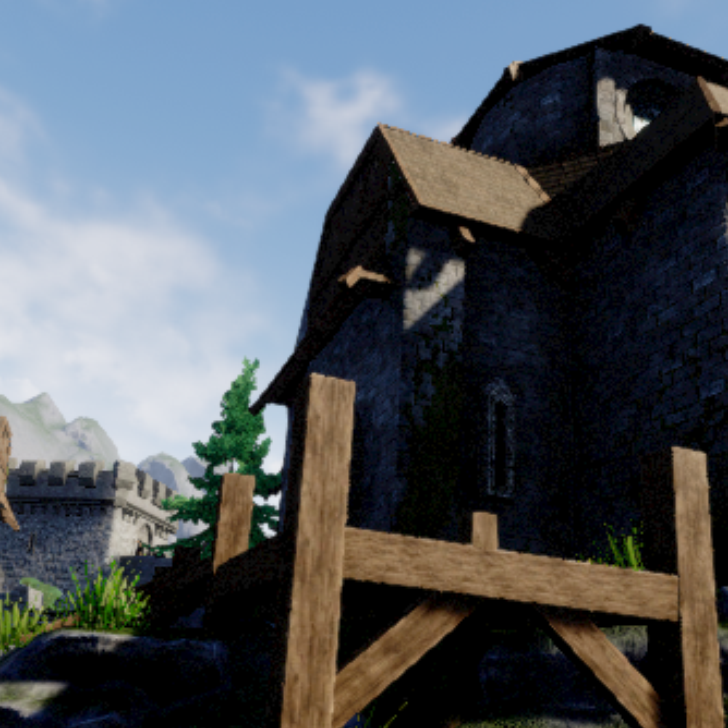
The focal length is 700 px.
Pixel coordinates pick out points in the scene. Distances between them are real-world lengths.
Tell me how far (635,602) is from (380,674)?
206 cm

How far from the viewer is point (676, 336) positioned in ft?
32.4

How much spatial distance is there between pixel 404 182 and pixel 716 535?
705 centimetres

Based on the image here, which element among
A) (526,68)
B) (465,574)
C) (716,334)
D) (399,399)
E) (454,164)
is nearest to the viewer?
(465,574)

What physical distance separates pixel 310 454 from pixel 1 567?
175 ft

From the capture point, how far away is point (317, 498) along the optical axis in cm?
449

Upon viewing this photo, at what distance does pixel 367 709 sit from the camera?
22.1ft

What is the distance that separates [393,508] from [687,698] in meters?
4.99

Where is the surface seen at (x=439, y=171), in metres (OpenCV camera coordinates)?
(1.22, -3.23, 13.09)

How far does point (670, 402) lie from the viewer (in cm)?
967

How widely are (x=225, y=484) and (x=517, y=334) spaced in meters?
6.14

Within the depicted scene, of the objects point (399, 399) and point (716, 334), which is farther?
point (399, 399)

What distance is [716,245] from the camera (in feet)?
31.8

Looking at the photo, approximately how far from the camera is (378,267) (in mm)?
11554

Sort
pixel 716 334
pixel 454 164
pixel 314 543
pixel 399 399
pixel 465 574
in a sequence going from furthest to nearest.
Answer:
pixel 454 164 > pixel 399 399 > pixel 716 334 > pixel 465 574 > pixel 314 543

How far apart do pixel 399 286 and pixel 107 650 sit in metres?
7.13

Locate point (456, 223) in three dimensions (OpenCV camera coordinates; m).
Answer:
(1.36, -2.06, 11.48)

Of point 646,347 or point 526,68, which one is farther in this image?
point 526,68

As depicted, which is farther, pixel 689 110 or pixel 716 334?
pixel 689 110

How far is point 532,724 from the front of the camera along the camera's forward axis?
19.8 ft

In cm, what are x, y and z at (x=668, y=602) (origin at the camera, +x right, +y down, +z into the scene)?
(225, 181, 525)

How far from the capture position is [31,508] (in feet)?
163

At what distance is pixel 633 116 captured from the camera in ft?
53.3
